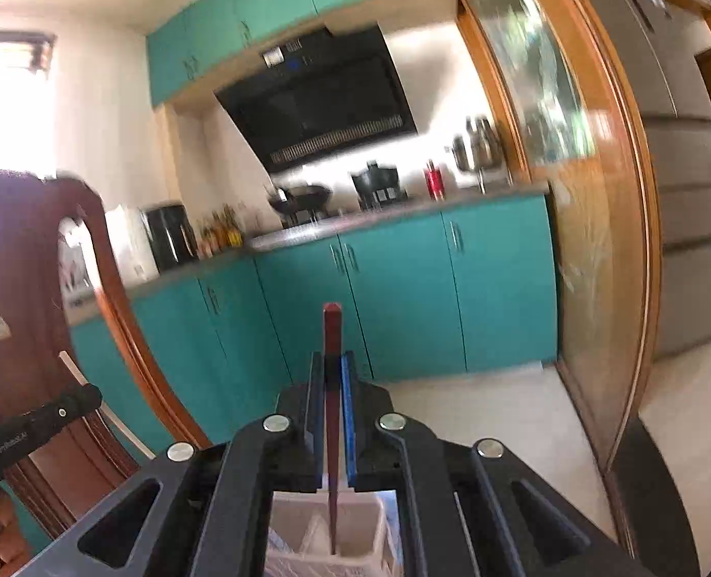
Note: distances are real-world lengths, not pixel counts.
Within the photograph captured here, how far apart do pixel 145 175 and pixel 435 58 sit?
1732 mm

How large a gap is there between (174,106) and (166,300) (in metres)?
1.378

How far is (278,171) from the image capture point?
5.627 feet

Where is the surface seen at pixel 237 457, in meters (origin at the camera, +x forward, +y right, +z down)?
(0.064, -0.028, 0.041)

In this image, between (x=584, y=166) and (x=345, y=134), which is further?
(x=345, y=134)

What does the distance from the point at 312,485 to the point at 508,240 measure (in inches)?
47.39

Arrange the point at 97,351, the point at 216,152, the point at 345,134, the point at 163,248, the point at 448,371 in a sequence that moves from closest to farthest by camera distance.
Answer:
the point at 97,351 → the point at 163,248 → the point at 448,371 → the point at 345,134 → the point at 216,152

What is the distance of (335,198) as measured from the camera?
1709 mm

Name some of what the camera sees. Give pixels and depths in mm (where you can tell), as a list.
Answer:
- dark red chopstick (333,328): 123 mm
- white perforated holder (365,571)

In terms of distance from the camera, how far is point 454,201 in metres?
1.101

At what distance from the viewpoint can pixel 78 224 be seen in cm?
29.8

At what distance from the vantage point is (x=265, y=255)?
136.1 cm

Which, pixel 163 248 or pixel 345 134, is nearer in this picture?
pixel 163 248

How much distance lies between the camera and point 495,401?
1.128 meters

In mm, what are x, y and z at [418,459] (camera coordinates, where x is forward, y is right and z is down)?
(67, 16, 41)

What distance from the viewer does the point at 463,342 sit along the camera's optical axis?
1259 millimetres

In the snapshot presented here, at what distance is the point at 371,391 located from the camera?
0.099 metres

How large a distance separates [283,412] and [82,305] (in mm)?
878
